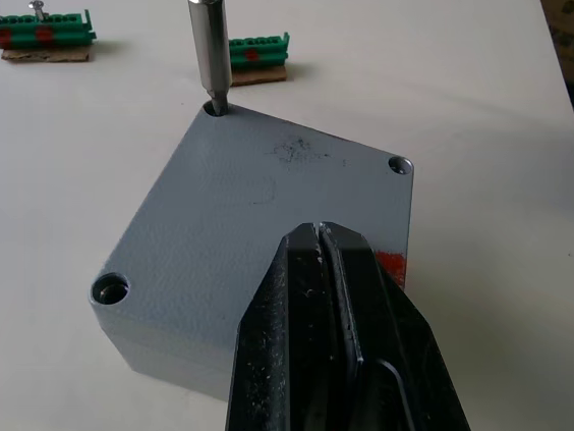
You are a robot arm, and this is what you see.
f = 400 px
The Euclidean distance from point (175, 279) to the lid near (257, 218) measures 2.7 centimetres.
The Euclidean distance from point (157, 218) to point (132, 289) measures 2.1 centimetres.
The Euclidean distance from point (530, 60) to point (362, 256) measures 29.7 centimetres.
